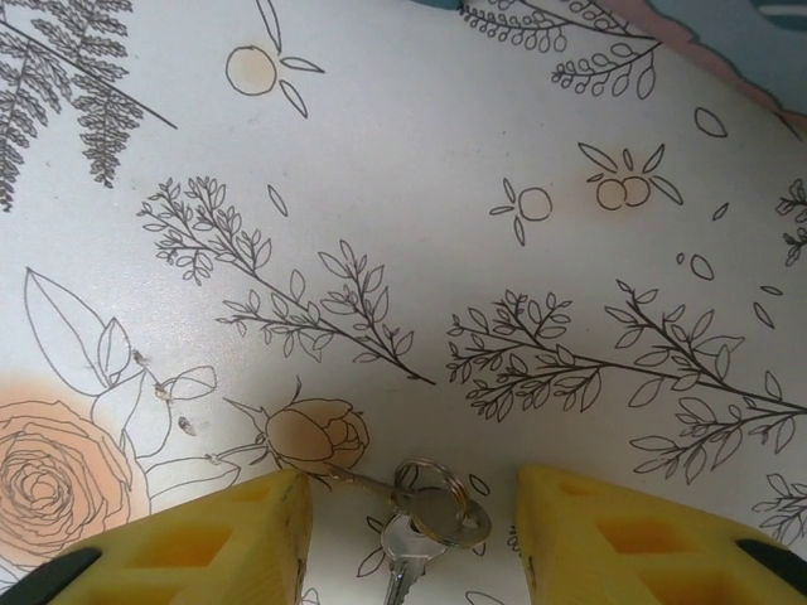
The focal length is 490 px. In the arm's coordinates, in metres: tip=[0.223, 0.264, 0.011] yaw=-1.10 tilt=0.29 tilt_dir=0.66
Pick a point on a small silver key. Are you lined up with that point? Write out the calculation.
Small silver key: pixel (401, 555)
Where the gripper would land: (413, 489)
Offset right in the picture ≈ -0.003 m
Offset up in the picture ≈ -0.014 m
Picture right, in the arm's axes = (cos(yaw), sin(yaw)) = (cos(-1.10), sin(-1.10)) = (0.454, -0.891)
Picture up, in the arm's axes = (-sin(yaw), cos(yaw)) = (0.891, 0.454)
Move = offset right × picture right + offset up × picture up = -0.003 × (0.454, -0.891) + (-0.014) × (0.891, 0.454) = (-0.014, -0.004) m
Goal = tip + move = (0.223, 0.264) + (-0.014, -0.004) = (0.209, 0.260) m
Length of the move = √((-0.014)² + (-0.004)²) = 0.015 m
Lined up (within 0.02 m)? 0.015 < 0.02, so yes
